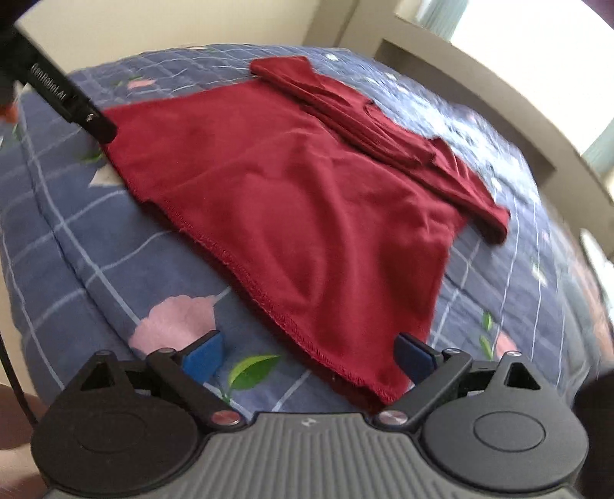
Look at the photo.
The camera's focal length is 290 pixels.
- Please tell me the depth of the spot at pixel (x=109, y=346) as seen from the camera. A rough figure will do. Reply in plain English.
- Its depth is about 0.12 m.
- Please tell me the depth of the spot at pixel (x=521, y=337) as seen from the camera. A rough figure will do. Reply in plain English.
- Its depth is about 0.25 m.
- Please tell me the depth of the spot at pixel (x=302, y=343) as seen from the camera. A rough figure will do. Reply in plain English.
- Its depth is about 0.15 m.
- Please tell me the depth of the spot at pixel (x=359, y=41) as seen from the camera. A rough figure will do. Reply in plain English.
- Its depth is about 1.38 m.
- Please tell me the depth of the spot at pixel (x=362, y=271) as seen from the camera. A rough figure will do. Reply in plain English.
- Its depth is about 0.21 m.
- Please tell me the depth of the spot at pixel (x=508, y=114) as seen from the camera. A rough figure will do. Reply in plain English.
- Its depth is about 1.16 m.
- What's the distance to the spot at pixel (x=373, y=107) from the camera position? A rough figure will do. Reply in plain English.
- That's 0.50 m.
